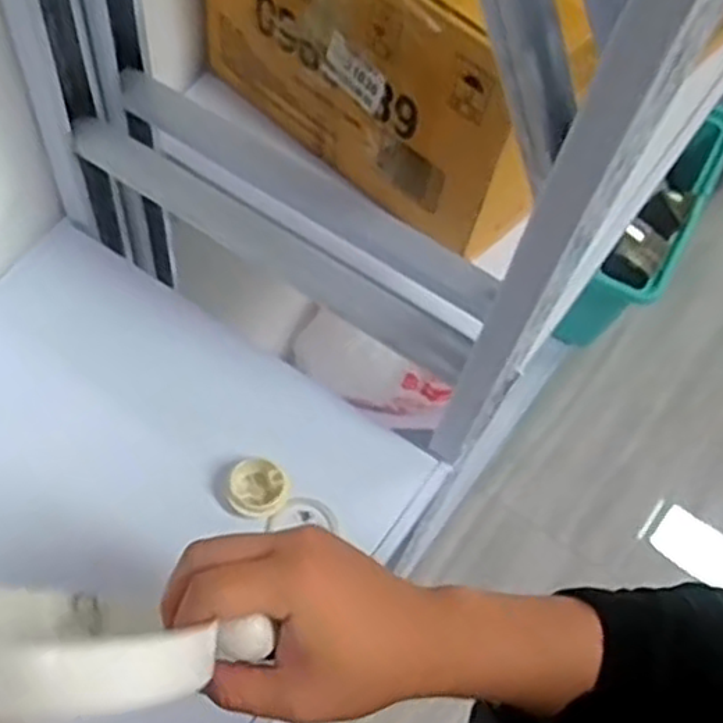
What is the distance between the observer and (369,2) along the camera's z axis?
0.65 m

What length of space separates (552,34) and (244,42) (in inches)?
17.17

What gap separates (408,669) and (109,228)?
0.57 meters

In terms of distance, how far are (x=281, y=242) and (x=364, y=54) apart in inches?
5.97

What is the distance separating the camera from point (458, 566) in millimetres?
1777

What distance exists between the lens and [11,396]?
0.73 m

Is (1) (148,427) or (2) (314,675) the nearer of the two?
(2) (314,675)

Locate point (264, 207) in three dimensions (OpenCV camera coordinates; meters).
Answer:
(-0.074, -0.114, 0.669)

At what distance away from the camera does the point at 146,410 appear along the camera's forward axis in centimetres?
75.0

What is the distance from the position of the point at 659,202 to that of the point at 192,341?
106.6 centimetres

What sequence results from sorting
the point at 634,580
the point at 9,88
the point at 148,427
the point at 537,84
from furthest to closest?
the point at 634,580
the point at 148,427
the point at 9,88
the point at 537,84

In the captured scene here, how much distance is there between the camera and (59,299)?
74.5cm

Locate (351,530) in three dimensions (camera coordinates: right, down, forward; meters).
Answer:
(-0.009, 0.153, 0.765)

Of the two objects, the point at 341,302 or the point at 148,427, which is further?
the point at 148,427

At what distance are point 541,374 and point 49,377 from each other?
48.22 inches

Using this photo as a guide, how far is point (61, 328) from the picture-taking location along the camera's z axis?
74.4 cm

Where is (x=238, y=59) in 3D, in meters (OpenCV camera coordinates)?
(-0.113, -0.266, 0.810)

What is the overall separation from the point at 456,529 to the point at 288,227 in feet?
4.03

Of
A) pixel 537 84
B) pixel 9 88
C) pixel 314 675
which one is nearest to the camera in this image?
pixel 314 675

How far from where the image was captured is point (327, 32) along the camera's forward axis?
0.70 meters

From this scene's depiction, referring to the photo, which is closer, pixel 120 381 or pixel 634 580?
pixel 120 381

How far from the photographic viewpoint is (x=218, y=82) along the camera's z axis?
861mm

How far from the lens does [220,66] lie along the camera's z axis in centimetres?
84.3
